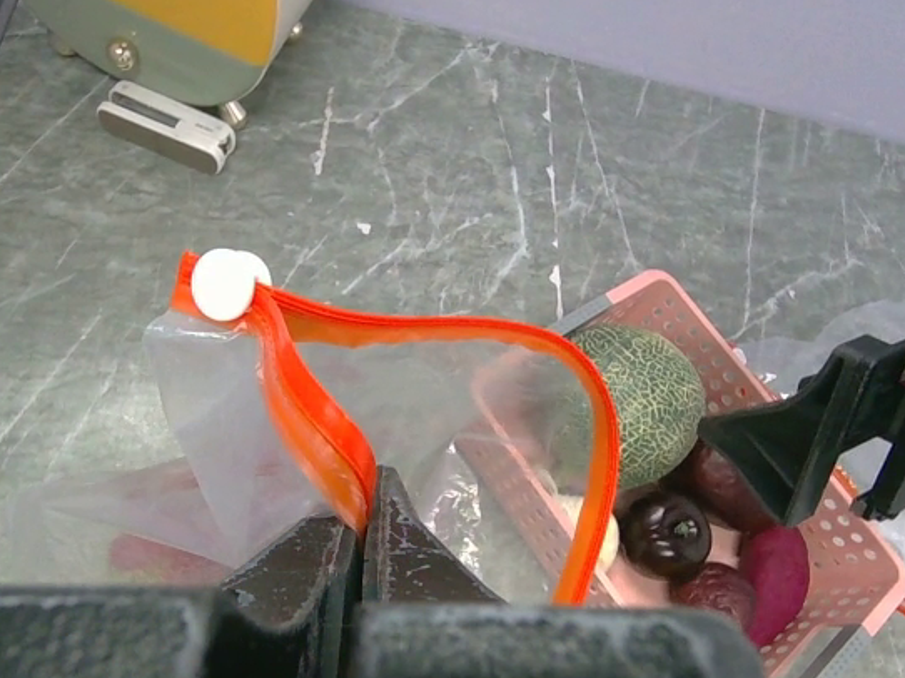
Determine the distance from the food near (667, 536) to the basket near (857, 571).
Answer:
About 0.154 meters.
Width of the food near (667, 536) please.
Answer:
About 0.063 meters.
